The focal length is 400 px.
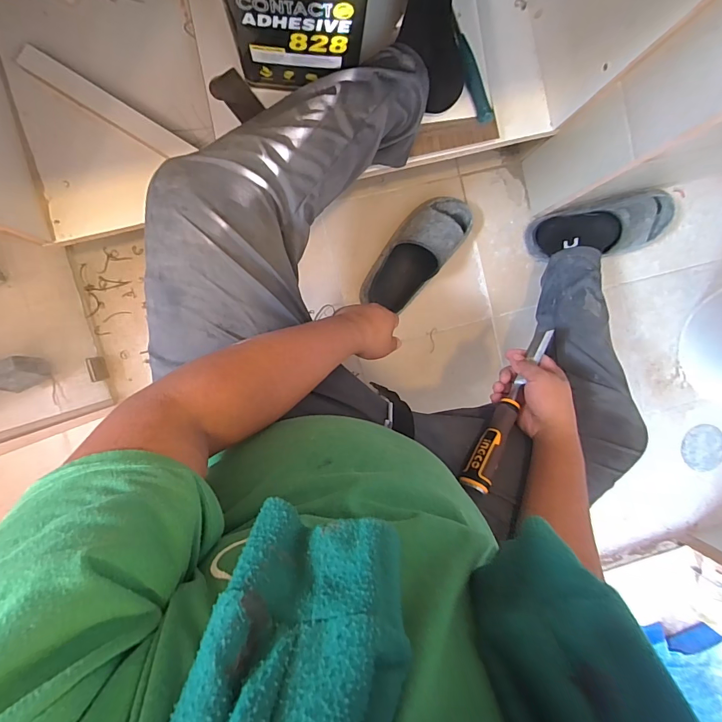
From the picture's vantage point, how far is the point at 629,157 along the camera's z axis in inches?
22.82

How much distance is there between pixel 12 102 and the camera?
0.59 meters

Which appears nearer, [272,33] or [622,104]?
[272,33]

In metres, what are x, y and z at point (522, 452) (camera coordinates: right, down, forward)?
(0.213, 0.120, 0.522)

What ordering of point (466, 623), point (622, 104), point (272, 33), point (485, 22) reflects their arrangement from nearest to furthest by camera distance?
1. point (466, 623)
2. point (272, 33)
3. point (622, 104)
4. point (485, 22)

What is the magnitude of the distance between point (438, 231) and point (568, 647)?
669mm

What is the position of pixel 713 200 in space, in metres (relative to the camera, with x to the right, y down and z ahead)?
(0.766, -0.349, 0.858)

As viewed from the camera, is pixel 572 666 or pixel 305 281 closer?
pixel 572 666

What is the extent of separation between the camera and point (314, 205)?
0.51 meters

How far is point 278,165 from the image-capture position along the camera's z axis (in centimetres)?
46.3

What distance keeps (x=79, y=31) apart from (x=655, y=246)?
1.13 m

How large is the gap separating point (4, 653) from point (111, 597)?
1.26 inches

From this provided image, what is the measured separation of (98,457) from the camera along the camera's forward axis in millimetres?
247

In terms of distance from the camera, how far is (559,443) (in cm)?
47.8

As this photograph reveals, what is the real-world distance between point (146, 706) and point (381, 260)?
0.73 m

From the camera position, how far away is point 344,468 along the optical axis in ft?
1.07

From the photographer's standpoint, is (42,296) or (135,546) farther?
(42,296)

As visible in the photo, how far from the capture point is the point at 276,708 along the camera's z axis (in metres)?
0.13

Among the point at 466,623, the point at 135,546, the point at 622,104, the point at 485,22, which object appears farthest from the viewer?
the point at 485,22

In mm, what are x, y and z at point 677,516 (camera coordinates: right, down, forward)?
(712, 350, 890)

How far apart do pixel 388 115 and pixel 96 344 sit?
662 millimetres

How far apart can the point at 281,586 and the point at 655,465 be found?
1.03m

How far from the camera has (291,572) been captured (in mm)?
180
